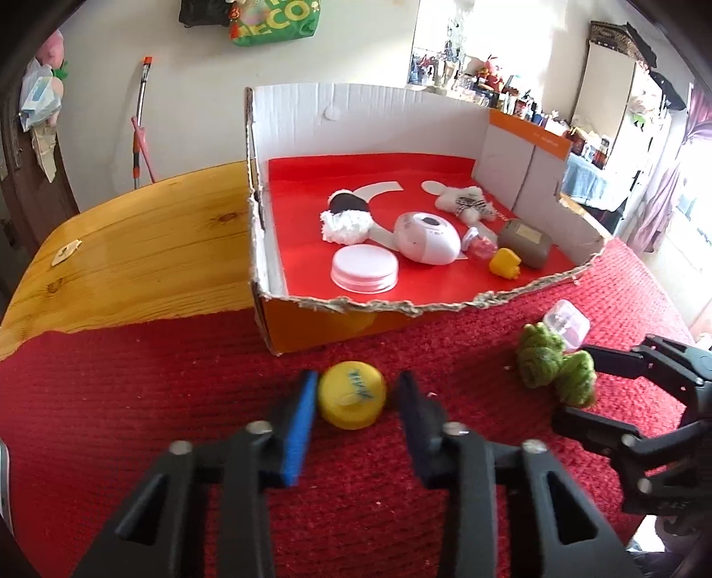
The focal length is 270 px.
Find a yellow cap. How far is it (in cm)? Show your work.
Position in the image: (353, 401)
Edge pixels: (317, 395), (386, 395)
Apparent size = 386 - 317 = 69 px
True size ≈ 2.9 cm
Depth = focal length * true size / apparent size = 270 * 2.9 / 69 = 11.3 cm
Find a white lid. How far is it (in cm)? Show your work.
Position in the image: (364, 268)
Edge pixels: (331, 266), (398, 272)
Apparent size = sqrt((398 - 331)^2 + (272 - 266)^2) = 67 px
True size ≈ 3.9 cm
Depth = focal length * true size / apparent size = 270 * 3.9 / 67 = 15.7 cm
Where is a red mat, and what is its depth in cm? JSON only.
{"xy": [178, 383], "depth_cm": 11.7}
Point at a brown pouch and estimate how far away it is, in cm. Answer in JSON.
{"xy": [525, 242], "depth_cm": 18.8}
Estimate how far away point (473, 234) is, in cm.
19.1
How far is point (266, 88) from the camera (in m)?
0.178
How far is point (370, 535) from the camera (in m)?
0.083
